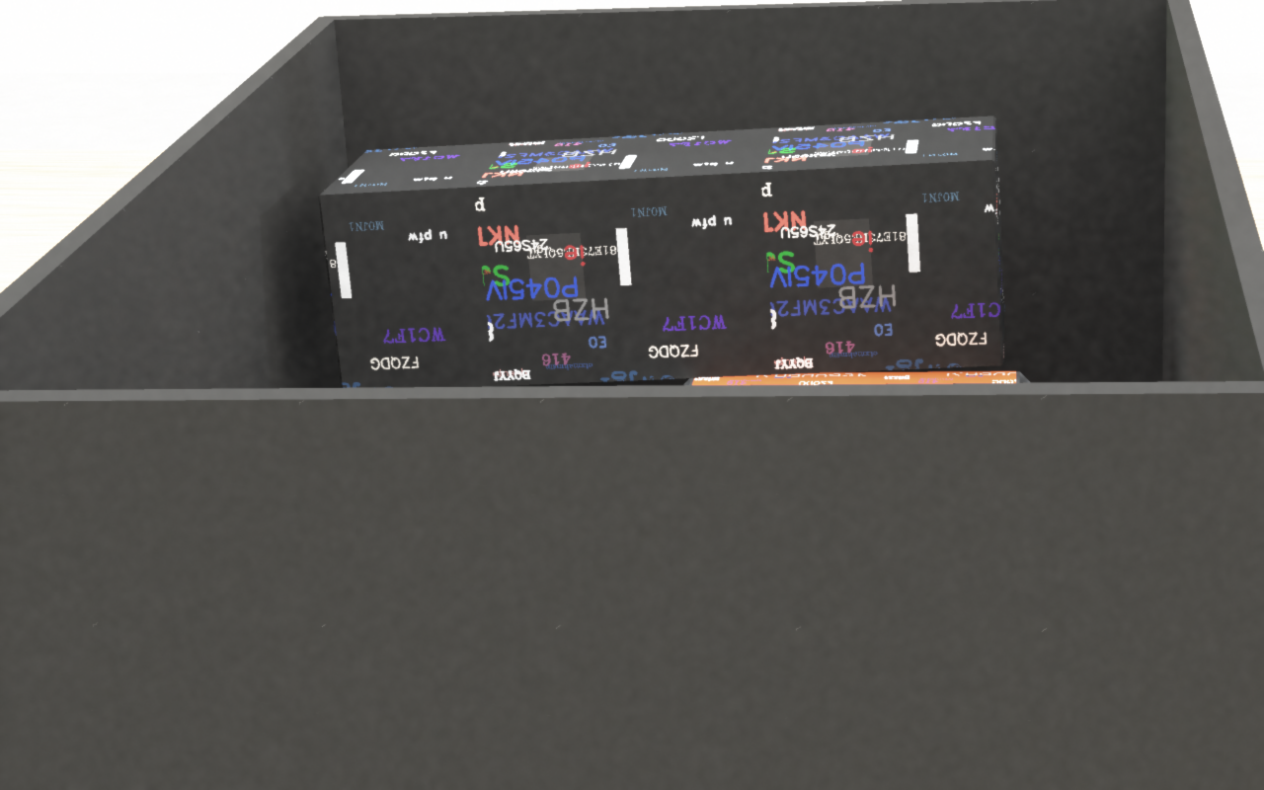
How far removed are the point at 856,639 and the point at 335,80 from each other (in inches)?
17.24

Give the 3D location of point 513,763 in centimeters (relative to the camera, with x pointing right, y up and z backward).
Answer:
(-2.6, -8.0, -59.2)

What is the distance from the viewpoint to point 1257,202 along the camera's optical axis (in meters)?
1.280

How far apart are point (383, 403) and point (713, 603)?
81 mm

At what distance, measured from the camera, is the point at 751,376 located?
850 mm

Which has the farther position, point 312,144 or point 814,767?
point 312,144

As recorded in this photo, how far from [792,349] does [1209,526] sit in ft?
0.993

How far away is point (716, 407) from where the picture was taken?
0.558m

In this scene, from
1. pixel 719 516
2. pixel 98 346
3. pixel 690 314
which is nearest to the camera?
pixel 719 516

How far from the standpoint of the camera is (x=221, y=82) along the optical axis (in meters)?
5.508

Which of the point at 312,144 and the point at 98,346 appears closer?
the point at 98,346

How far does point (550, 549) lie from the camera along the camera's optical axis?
0.574 meters

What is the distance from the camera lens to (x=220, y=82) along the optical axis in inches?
216.87

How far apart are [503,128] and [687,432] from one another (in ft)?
1.344

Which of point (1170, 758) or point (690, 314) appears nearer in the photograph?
point (1170, 758)

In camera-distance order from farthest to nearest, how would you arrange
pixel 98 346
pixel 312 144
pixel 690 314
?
pixel 312 144 → pixel 690 314 → pixel 98 346

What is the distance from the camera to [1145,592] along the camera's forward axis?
559mm

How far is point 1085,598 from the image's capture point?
1.842 feet

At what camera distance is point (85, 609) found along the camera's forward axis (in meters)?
0.593

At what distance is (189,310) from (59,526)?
0.658 ft

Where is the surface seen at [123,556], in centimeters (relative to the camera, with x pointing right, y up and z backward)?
(-11.0, -3.5, -58.8)

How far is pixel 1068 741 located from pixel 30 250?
85.1 cm

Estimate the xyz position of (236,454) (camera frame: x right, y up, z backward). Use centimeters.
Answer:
(-8.4, -1.3, -57.6)
